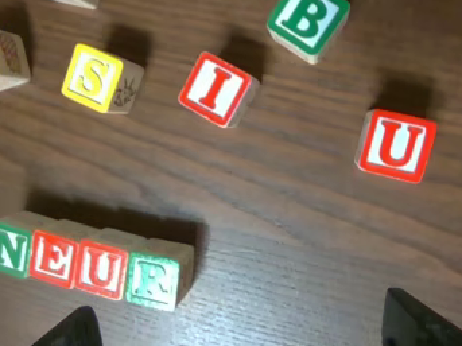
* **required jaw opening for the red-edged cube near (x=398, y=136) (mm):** 32
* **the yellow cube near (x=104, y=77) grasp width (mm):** 38
